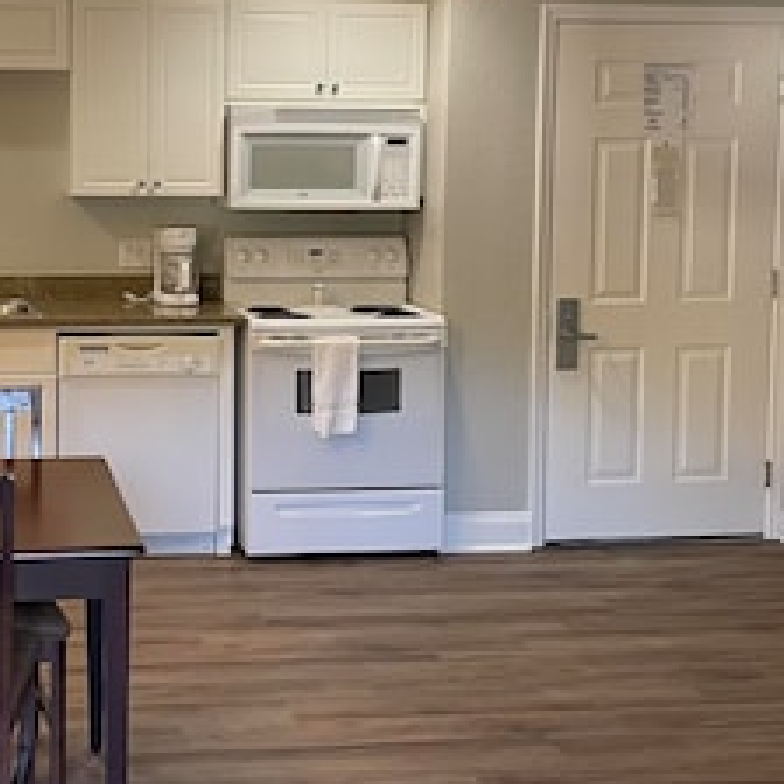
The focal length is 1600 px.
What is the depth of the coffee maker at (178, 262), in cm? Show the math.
Opposite edges: (176, 225), (175, 309)
True size ≈ 33.7 cm
Apparent size = sqrt((176 - 175)^2 + (309 - 225)^2) = 84 px
Distance from the camera = focal length * true size / apparent size = 1600 * 33.7 / 84 = 641.9 cm
